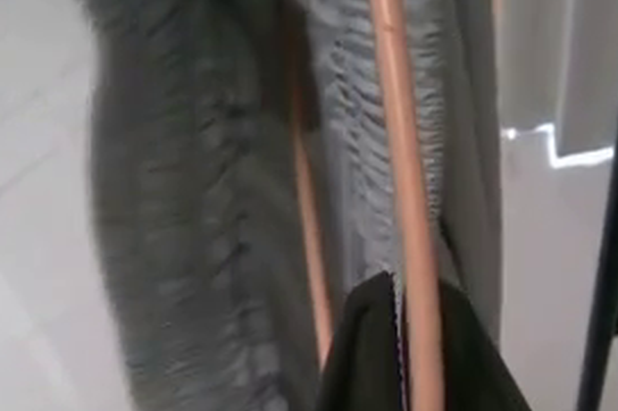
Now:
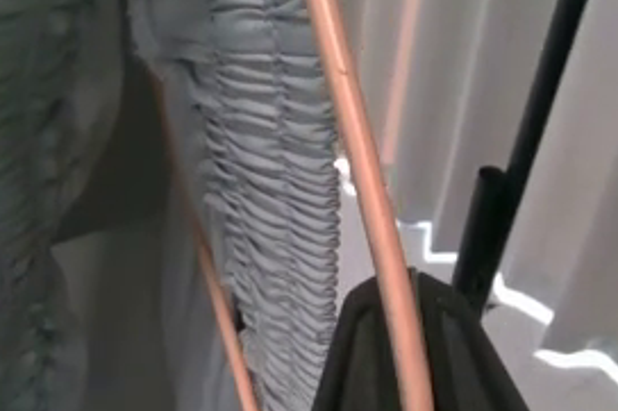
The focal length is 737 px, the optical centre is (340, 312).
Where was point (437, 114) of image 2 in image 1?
[542, 2]
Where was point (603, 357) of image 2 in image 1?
out of view
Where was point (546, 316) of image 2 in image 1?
out of view
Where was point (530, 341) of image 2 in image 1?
out of view
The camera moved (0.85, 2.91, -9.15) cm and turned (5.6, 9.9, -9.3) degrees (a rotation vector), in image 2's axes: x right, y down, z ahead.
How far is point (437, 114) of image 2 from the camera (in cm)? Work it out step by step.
Same point in image 1: (542, 2)
Lens distortion: small
Without the rotation = (542, 2) rotated by (-5.6, -9.9, 9.3) degrees = (444, 117)
Disparity in x = 444 - 437 = 7 px, too small to triangulate
Depth ~ 166.7 cm
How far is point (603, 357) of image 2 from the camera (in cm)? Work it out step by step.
Same point in image 1: out of view, so can't triangulate
Depth ~ 154.5 cm
